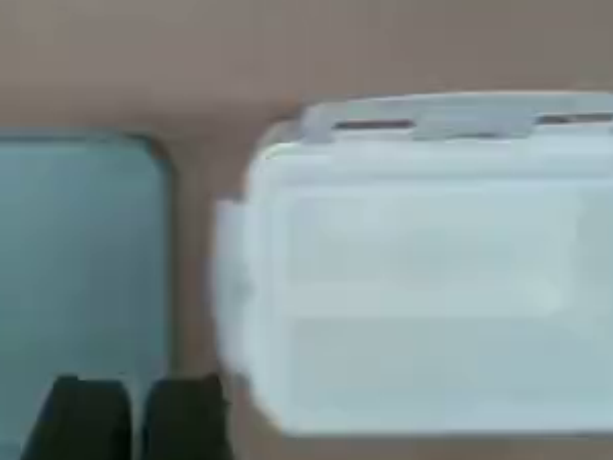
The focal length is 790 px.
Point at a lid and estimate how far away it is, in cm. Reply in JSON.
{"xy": [444, 262], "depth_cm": 50.8}
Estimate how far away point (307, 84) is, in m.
0.49
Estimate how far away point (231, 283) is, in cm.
41.5
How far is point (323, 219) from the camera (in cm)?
50.4
